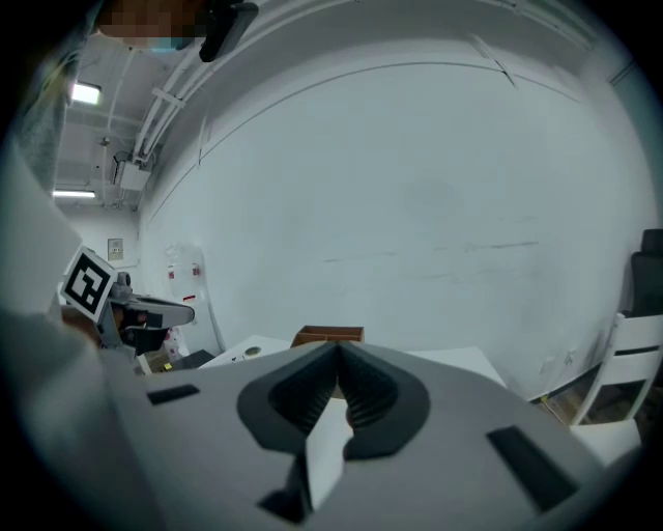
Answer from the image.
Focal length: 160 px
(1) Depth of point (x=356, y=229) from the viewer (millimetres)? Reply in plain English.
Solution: From the lens, point (x=356, y=229) is about 625 mm away.
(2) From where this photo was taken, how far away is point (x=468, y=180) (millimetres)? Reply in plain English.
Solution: Relative to the camera, point (x=468, y=180) sits at a depth of 461 mm.
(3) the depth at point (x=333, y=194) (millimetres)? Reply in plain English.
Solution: Looking through the camera, point (x=333, y=194) is about 643 mm away.
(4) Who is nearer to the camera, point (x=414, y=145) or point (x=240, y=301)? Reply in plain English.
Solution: Of point (x=414, y=145) and point (x=240, y=301), nearest the camera position is point (x=414, y=145).
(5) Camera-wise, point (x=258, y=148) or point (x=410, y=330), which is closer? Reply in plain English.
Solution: Out of point (x=258, y=148) and point (x=410, y=330), closest to the camera is point (x=410, y=330).
